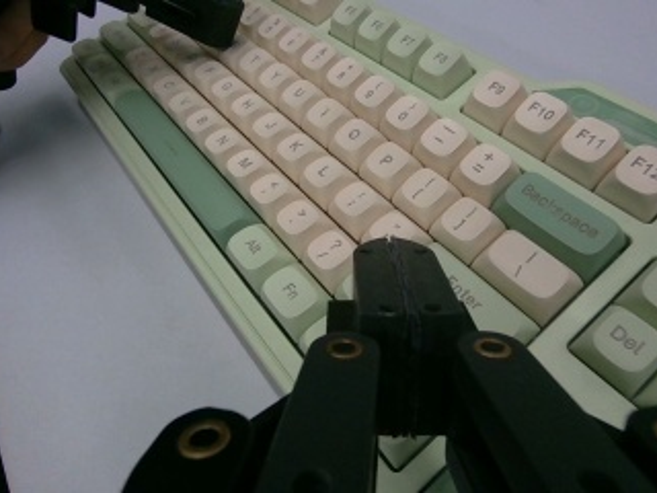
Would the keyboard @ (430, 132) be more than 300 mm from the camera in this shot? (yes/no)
no

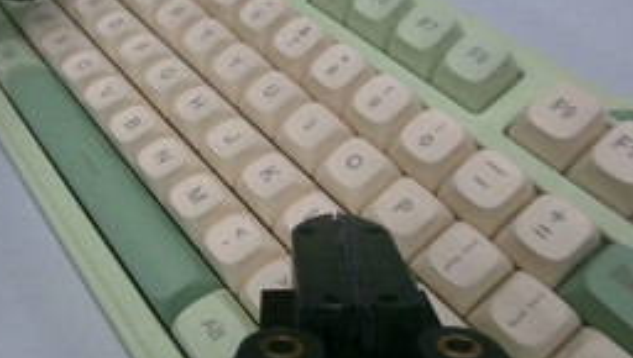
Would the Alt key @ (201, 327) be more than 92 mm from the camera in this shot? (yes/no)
yes

